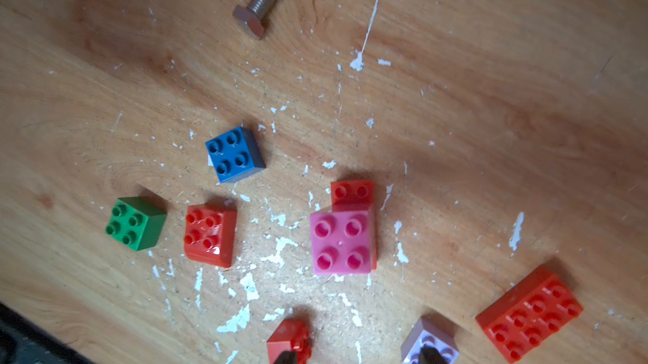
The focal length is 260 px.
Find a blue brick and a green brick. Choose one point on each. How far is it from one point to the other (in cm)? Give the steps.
Blue brick: pixel (234, 149), depth ≈ 20.3 cm
Green brick: pixel (137, 220), depth ≈ 21.4 cm
Difference in the image plane ≈ 9.8 cm
Depth difference = 21.4 - 20.3 = 1.1 cm
Distance = sqrt(difference in the image plane^2 + depth difference^2) = sqrt(9.8^2 + 1.1^2) = 9.9 cm
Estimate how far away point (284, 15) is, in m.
0.21
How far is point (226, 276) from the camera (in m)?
0.24
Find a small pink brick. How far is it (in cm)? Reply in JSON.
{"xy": [344, 234], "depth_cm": 14.6}
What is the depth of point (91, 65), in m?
0.23
